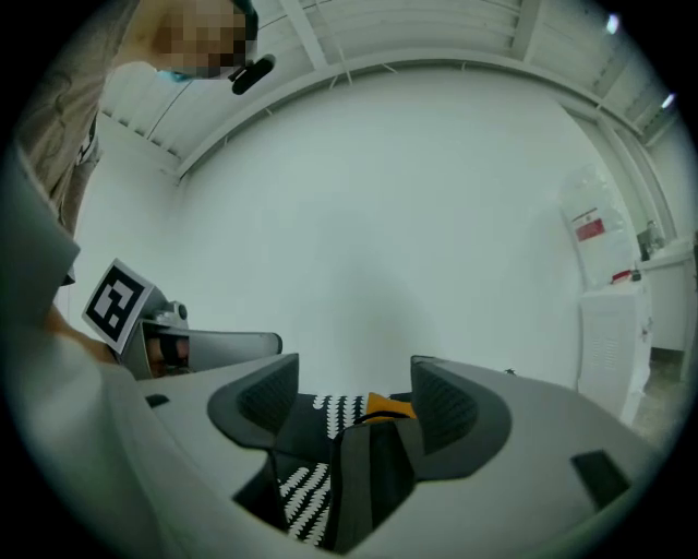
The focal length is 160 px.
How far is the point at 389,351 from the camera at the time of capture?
591 millimetres

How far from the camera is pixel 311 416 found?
55.6 cm

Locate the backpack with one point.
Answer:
[371, 471]

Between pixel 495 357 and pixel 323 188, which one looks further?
pixel 323 188

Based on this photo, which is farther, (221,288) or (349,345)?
(221,288)

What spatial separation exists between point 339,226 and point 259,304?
1.834ft

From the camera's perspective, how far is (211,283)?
2.992 feet

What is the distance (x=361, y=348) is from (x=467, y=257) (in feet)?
1.79

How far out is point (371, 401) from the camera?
0.52m

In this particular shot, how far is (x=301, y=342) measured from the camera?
2.267 ft

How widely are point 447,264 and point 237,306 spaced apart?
1.06 metres

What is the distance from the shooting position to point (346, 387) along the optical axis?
0.61 meters

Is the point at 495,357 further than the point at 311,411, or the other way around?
the point at 311,411

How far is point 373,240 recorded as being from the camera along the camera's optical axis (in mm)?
663

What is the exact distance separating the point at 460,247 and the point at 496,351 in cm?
42.9

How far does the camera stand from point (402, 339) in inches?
22.99

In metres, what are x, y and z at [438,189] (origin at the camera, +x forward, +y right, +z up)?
(0.614, 0.386, 0.386)

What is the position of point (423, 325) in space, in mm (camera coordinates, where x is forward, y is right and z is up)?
(570, 274, -177)
